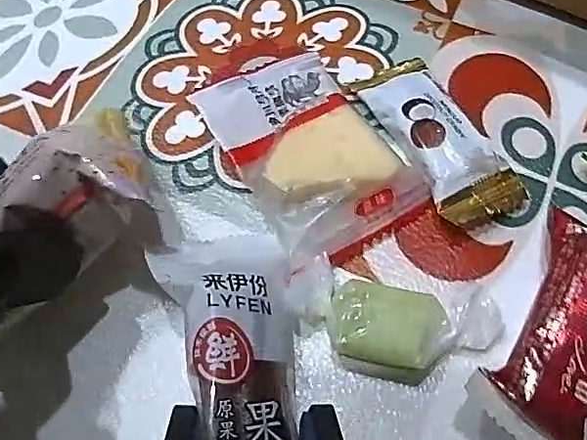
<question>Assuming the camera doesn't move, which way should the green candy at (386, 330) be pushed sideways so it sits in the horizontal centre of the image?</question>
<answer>left</answer>
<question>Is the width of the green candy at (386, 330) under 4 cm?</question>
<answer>Yes.</answer>
